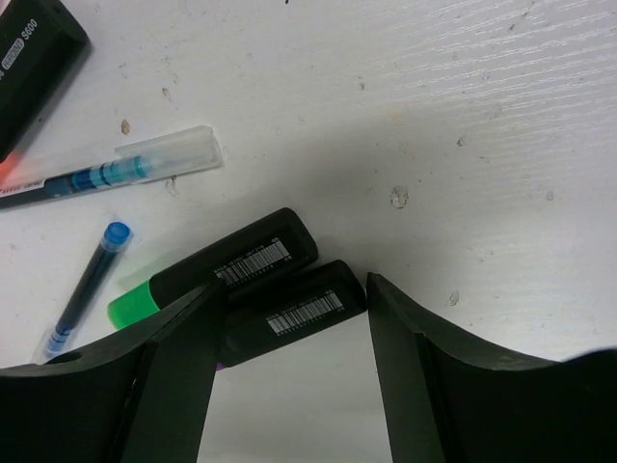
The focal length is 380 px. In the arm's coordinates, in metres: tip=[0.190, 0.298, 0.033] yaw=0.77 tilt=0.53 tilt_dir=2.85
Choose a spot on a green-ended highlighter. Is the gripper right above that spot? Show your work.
Green-ended highlighter: at (275, 246)
Spot straight below the gripper: (297, 283)
Error right in the image ≈ -0.005 m
Error up in the image ≈ 0.018 m
Image right, in the arm's axes = (cos(yaw), sin(yaw)) = (cos(0.77), sin(0.77)) = (0.718, 0.696)
Image up, in the arm's axes = (-sin(yaw), cos(yaw)) = (-0.696, 0.718)
Move = error right × image right + error up × image up = -0.005 × (0.718, 0.696) + 0.018 × (-0.696, 0.718) = (-0.016, 0.009) m
New position = tip + move = (0.190, 0.298) + (-0.016, 0.009) = (0.174, 0.307) m
Length of the move = √((-0.016)² + 0.009²) = 0.018 m
Lined up (within 0.02 m)? 0.018 < 0.02, so yes
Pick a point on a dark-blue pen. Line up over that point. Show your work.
Dark-blue pen: at (117, 235)
Spot straight below the gripper: (297, 283)
Error right in the image ≈ -0.082 m
Error up in the image ≈ 0.011 m
Image right, in the arm's axes = (cos(yaw), sin(yaw)) = (cos(0.77), sin(0.77)) = (0.718, 0.696)
Image up, in the arm's axes = (-sin(yaw), cos(yaw)) = (-0.696, 0.718)
Move = error right × image right + error up × image up = -0.082 × (0.718, 0.696) + 0.011 × (-0.696, 0.718) = (-0.067, -0.049) m
New position = tip + move = (0.190, 0.298) + (-0.067, -0.049) = (0.123, 0.249) m
Length of the move = √((-0.067)² + (-0.049)²) = 0.083 m
Already lined up (within 0.02 m)? 0.083 ≥ 0.02, so no
